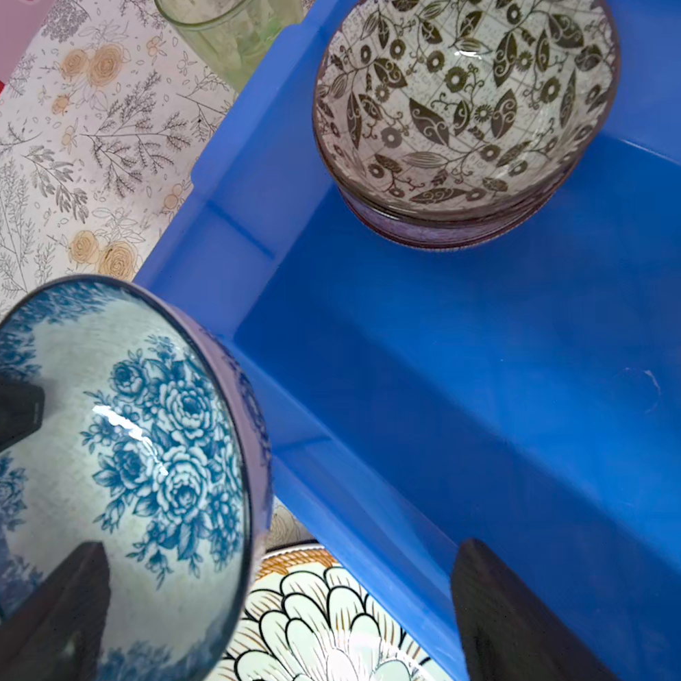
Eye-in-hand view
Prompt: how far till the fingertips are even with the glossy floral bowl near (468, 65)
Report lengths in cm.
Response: 20 centimeters

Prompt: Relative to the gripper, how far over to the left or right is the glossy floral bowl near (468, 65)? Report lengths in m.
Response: 0.10 meters to the right

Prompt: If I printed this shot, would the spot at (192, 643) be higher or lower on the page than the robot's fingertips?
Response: Lower

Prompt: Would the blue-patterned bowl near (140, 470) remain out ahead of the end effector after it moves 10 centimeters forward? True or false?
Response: False

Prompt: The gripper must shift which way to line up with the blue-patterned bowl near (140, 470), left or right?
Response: Left

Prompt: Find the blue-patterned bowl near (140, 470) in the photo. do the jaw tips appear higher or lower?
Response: Lower

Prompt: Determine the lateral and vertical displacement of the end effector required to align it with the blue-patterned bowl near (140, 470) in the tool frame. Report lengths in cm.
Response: 5 centimeters to the left, 5 centimeters down

